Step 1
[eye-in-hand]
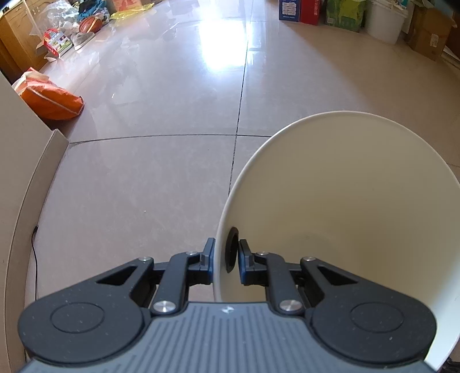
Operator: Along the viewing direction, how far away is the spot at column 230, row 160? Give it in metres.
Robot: 0.435
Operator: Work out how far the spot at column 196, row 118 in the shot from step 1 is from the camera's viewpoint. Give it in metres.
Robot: 0.496
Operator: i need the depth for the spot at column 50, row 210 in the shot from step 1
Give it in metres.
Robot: 0.430
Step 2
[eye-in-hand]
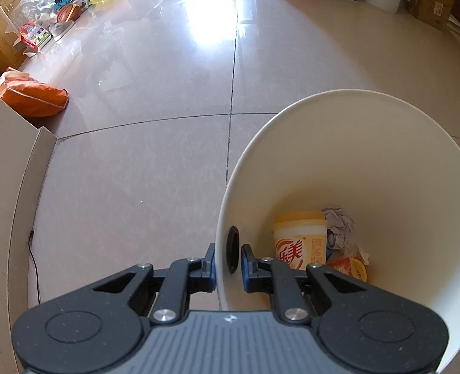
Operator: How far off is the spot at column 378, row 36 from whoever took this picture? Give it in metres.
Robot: 0.530
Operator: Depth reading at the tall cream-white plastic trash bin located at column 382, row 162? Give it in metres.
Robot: 0.186
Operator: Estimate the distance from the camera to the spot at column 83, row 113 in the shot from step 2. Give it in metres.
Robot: 0.526
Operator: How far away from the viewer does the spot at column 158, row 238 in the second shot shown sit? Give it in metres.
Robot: 0.371
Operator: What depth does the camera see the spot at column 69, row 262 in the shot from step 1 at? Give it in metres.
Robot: 0.367
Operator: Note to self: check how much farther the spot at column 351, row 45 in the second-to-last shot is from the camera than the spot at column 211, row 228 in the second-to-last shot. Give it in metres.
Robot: 0.260
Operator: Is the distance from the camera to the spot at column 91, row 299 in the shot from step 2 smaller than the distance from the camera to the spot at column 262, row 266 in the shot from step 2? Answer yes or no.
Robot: yes
